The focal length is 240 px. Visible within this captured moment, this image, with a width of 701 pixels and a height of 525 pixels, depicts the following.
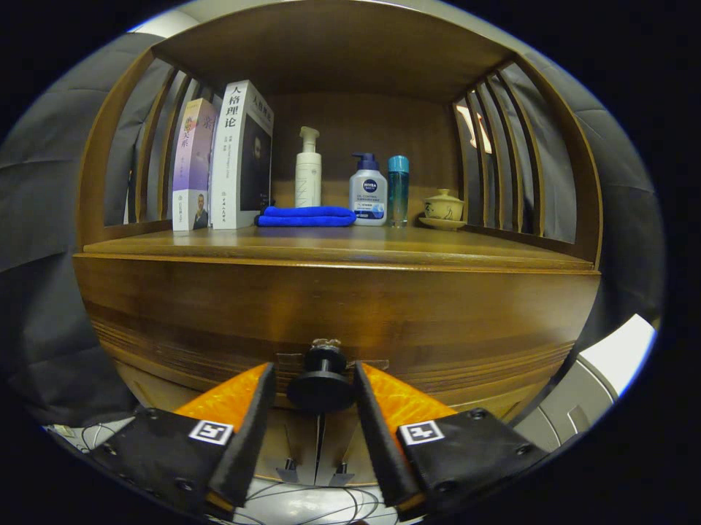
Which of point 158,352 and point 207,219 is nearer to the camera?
point 158,352

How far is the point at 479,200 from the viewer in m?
0.404

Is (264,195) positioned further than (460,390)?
Yes

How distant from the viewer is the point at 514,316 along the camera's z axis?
14.9 cm

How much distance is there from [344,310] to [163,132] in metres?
0.396

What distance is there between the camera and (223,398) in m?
0.084

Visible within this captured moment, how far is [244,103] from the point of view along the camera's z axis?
23.6 cm

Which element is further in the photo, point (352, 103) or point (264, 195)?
point (352, 103)

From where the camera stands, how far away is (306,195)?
14.29 inches

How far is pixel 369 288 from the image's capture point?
13.7 cm

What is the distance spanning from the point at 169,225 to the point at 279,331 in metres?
0.294

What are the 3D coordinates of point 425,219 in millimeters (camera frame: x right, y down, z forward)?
(135, -89, 408)

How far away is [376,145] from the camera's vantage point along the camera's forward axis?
44.9 centimetres

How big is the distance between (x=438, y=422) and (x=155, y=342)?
0.214 m

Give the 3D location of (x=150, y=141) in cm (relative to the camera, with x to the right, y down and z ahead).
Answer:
(-27.0, -20.5, 20.2)

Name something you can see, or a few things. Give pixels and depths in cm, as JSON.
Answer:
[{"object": "drawer knob", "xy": [320, 385], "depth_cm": 11.5}]

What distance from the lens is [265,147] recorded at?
0.352 metres

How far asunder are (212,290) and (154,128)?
0.318 meters
